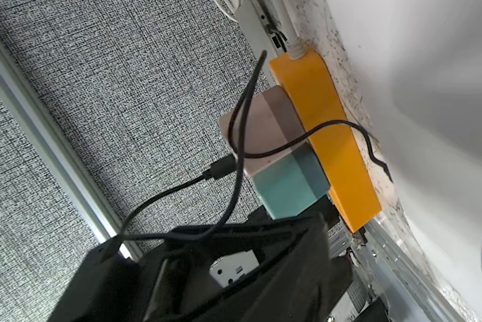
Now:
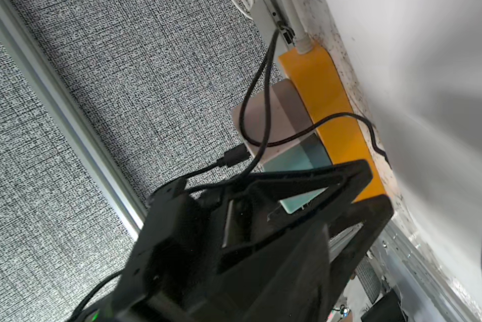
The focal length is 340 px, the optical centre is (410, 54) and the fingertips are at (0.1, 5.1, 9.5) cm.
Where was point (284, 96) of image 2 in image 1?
[276, 104]
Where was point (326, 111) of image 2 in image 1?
[319, 118]
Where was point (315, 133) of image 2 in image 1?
[307, 142]
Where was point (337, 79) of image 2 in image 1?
[332, 86]
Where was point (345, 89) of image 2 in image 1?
[340, 97]
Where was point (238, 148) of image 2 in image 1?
[225, 160]
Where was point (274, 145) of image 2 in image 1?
[264, 155]
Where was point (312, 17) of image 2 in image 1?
[306, 21]
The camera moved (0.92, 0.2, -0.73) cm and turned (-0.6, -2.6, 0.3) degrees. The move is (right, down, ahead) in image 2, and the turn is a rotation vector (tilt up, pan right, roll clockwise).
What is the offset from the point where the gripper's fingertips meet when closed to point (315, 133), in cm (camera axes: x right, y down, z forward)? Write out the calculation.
Match in image 1: (307, 142)
Lens distortion: small
Corrected for the turn = (307, 142) rotated by (0.6, 2.6, -0.3) degrees = (324, 138)
Parallax in x = 324 − 315 = 9 px, too small to triangulate
Depth by eye ≈ 27.3 cm
Right of the camera ≈ -7.6 cm
Down from the camera ≈ 5.9 cm
Offset = (right, down, depth) − fingertips = (-7.6, 5.9, 27.3) − (0.1, 5.1, 9.5) = (-7.7, 0.8, 17.8) cm
Is that point where the fingertips would close? no
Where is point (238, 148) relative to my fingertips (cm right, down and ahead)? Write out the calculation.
Match in image 1: (225, 160)
Lens distortion: small
Corrected for the turn = (225, 160) rotated by (0.6, 2.6, -0.3) degrees = (246, 155)
Parallax in x = 246 − 238 = 8 px, too small to triangulate
Depth by eye ≈ 26.2 cm
Right of the camera ≈ -13.3 cm
Down from the camera ≈ 6.7 cm
Offset = (right, down, depth) − fingertips = (-13.3, 6.7, 26.2) − (0.1, 5.1, 9.5) = (-13.4, 1.6, 16.7) cm
Is that point where the fingertips would close? no
